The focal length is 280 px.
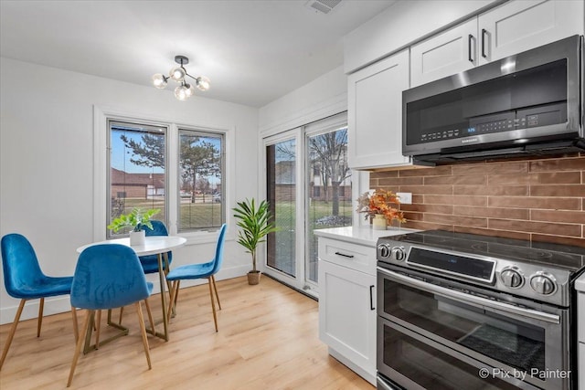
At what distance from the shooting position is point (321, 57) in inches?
108

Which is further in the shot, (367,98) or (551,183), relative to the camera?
(367,98)

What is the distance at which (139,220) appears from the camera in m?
2.53

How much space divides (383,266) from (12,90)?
12.3ft

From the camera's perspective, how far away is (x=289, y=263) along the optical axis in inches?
154

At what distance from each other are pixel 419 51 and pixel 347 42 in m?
0.69

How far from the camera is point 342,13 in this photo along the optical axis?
6.75ft

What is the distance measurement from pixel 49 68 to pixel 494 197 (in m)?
4.17

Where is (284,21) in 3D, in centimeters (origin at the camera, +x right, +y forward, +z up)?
(-6, 216, 133)

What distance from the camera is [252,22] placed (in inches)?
85.5

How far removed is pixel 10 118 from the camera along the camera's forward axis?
9.09 ft

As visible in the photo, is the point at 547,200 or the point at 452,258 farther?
the point at 547,200

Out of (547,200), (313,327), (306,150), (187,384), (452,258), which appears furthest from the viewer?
(306,150)

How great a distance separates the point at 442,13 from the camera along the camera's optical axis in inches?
65.4

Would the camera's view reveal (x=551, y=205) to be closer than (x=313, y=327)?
Yes

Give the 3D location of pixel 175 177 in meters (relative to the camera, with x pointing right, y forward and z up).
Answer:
(-1.54, 3.71, 0.23)

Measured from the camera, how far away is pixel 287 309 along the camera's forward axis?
9.90 feet

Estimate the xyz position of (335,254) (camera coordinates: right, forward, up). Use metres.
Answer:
(0.31, 2.04, -0.43)

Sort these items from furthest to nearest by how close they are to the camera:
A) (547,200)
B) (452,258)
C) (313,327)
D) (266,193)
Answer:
(266,193) > (313,327) > (547,200) > (452,258)

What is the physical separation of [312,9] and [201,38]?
0.98 m

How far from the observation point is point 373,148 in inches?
82.8

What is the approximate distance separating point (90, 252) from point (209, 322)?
1344 mm

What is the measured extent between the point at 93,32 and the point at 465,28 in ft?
8.88
